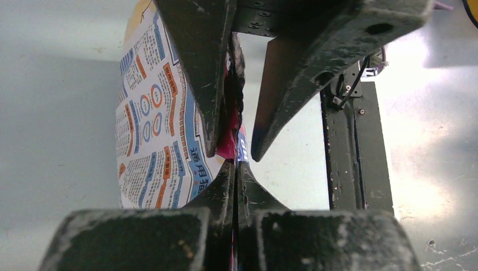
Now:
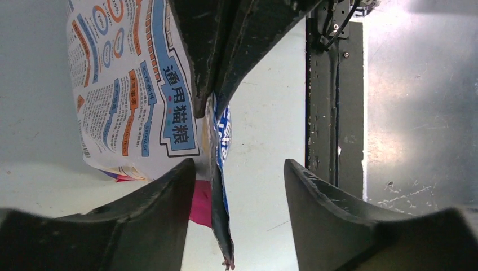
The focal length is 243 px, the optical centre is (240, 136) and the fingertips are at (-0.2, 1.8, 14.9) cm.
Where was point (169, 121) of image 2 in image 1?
[195, 191]
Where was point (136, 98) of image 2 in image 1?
[169, 169]
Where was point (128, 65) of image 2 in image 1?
[163, 142]
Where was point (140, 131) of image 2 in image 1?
[171, 198]
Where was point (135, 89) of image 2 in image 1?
[169, 162]
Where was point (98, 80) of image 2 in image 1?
[138, 151]
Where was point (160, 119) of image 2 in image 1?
[187, 189]
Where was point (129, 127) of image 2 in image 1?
[161, 194]
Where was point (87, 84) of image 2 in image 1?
[129, 154]
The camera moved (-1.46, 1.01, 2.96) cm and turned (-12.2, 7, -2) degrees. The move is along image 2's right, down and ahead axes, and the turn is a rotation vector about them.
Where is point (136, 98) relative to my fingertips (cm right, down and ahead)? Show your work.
Same point in image 1: (169, 169)
Lens distortion: small
Corrected for the turn = (169, 169) rotated by (12.2, -7, 2) degrees = (136, 114)
Disparity in y = 114 - 98 = 16 px
Pixels from centre = 114 - 136 = -22 px
Depth = (focal length * move down - pixels from centre * move ahead) / disparity = (243 * 1.01 - (-22) * 2.96) / 16 = (245.43 - (-65.12)) / 16 = 310.55 / 16 = 19.4 cm
Right of the camera = (x - centre x) * depth / focal length = (136 - 240) * 19.4 / 243 = -8.3 cm
Down from the camera = (y - centre y) * depth / focal length = (98 - 136) * 19.4 / 243 = -3.0 cm
Offset = (right, down, depth) - fingertips = (-8.3, -3.0, 19.4) - (-0.2, 1.8, 14.9) = (-8.1, -4.8, 4.5) cm
Between the fingers? no
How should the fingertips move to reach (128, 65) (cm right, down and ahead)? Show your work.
Same point in image 1: (163, 142)
Lens distortion: small
Corrected for the turn = (163, 142) rotated by (12.2, -7, 2) degrees = (128, 85)
Disparity in y = 85 - 65 = 20 px
Pixels from centre = 85 - 136 = -51 px
Depth = (focal length * move down - pixels from centre * move ahead) / disparity = (243 * 1.01 - (-51) * 2.96) / 20 = (245.43 - (-150.96)) / 20 = 396.39 / 20 = 19.8 cm
Right of the camera = (x - centre x) * depth / focal length = (128 - 240) * 19.8 / 243 = -9.1 cm
Down from the camera = (y - centre y) * depth / focal length = (65 - 136) * 19.8 / 243 = -5.8 cm
Offset = (right, down, depth) - fingertips = (-9.1, -5.8, 19.8) - (-0.2, 1.8, 14.9) = (-8.9, -7.6, 4.9) cm
Between the fingers? no
